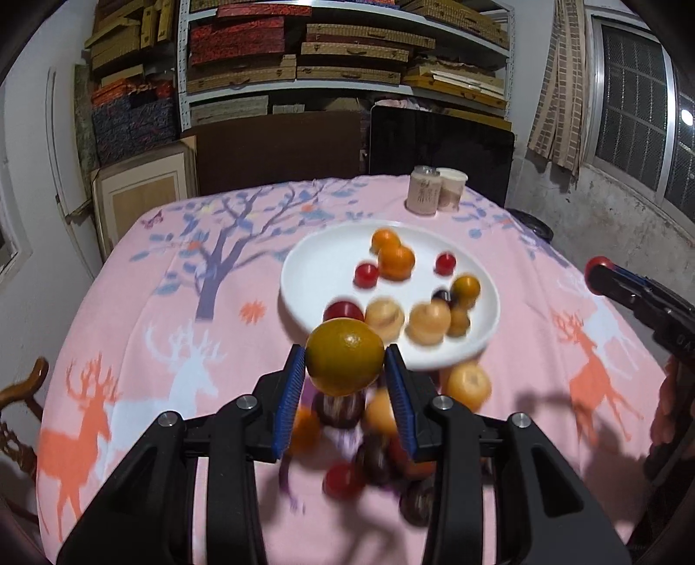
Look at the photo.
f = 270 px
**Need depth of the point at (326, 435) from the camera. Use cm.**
Approx. 19.0 centimeters.

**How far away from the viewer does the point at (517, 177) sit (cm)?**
Approx. 142.7 centimeters.

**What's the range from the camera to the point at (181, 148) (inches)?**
Approx. 38.0 inches.

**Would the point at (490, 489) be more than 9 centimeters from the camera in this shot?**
Yes.

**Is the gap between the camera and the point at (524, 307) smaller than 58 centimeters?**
Yes.

